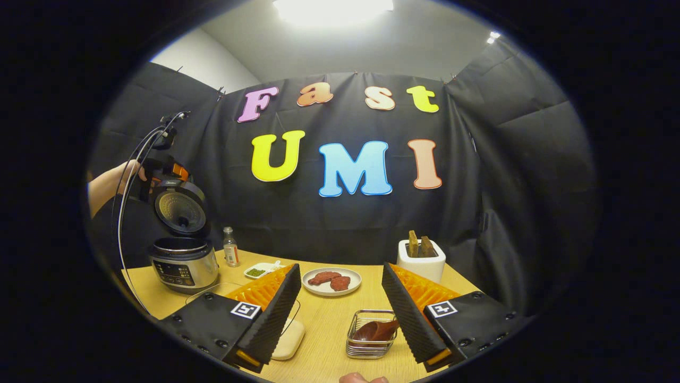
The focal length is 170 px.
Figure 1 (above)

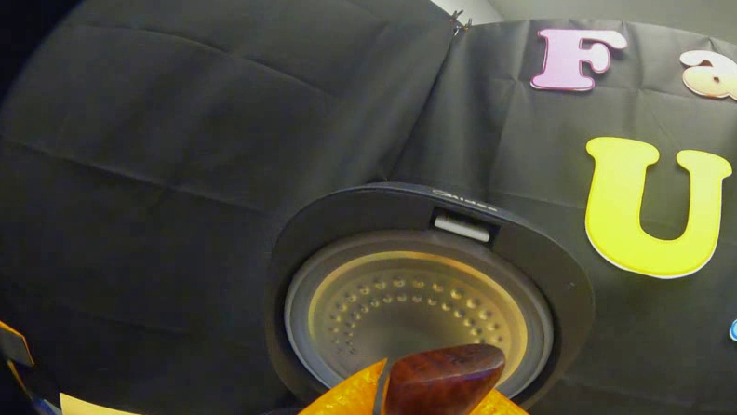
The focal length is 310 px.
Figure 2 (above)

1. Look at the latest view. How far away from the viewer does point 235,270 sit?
637 millimeters
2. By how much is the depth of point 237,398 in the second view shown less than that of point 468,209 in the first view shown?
184 millimeters
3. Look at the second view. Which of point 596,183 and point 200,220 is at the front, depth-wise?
point 596,183
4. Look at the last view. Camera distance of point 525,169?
603 millimeters
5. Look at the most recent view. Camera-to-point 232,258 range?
645 millimeters
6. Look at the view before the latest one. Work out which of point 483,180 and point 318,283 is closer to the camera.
point 318,283
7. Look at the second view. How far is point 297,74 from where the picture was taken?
755 millimeters
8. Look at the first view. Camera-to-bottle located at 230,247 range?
588 millimeters
